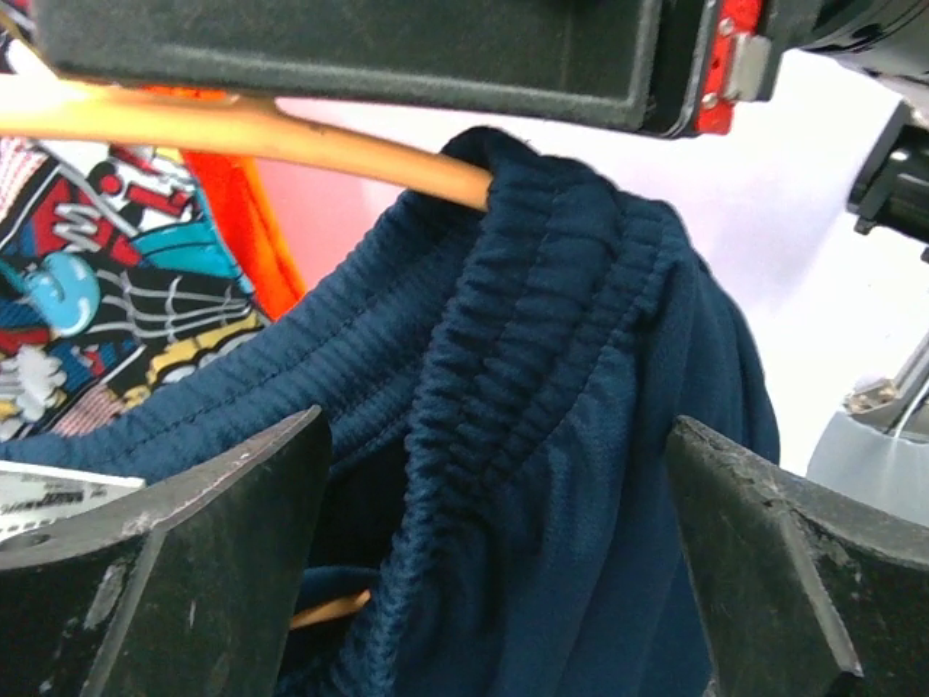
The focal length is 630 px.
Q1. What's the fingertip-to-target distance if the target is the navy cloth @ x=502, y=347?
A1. 3.5 cm

